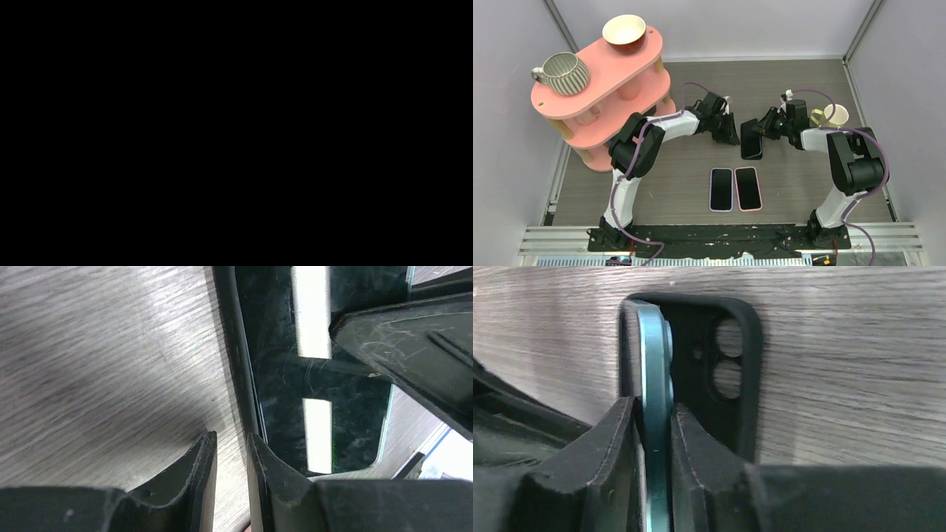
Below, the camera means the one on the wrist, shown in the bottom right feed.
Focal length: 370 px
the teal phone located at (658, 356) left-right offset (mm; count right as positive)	3
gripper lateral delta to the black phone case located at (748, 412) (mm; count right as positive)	39
